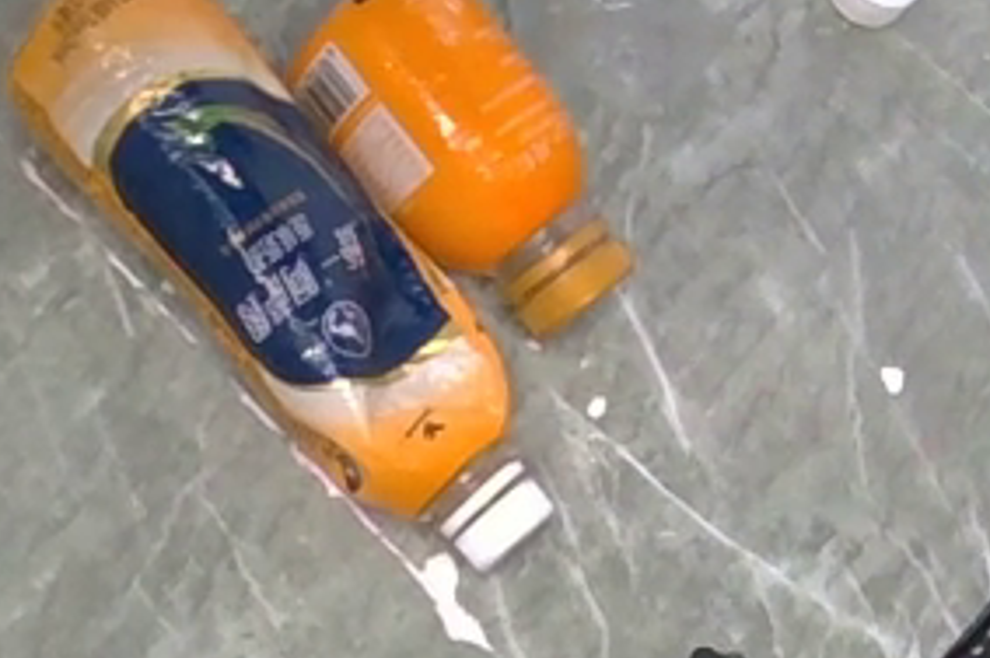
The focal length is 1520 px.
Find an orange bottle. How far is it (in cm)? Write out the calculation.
Position in the image: (425, 92)
Edges: (350, 1), (590, 306)
Size in the image = √((590 − 350)² + (306 − 1)²) = 388 px
Physical size ≈ 11.7 cm
Depth = focal length × physical size / size in the image = 1520 × 11.7 / 388 = 45.8 cm
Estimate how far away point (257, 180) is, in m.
0.43
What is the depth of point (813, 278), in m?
0.52
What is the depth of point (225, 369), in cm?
47.5
